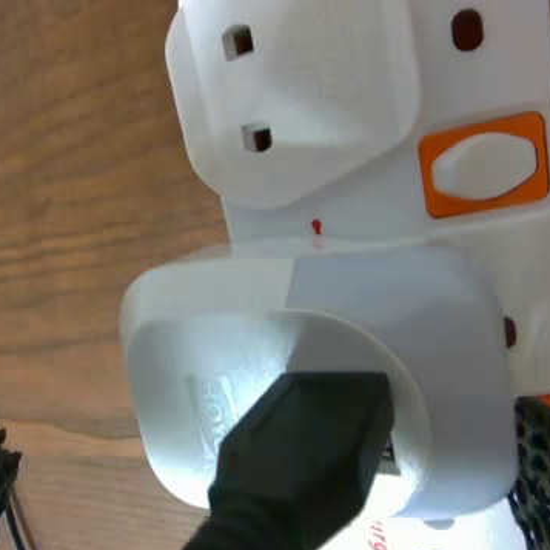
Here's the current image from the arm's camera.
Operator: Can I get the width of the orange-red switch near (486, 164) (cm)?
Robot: 1.5 centimetres
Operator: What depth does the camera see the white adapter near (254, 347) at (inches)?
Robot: Roughly 3.0 inches from the viewpoint.
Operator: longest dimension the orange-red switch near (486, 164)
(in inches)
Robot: It comes to about 0.8 inches.
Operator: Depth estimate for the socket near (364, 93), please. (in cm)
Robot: I'd estimate 8.9 centimetres.
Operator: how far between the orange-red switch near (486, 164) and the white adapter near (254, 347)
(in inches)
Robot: About 2.1 inches, straight-line.
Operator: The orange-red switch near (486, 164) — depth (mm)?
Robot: About 88 millimetres.
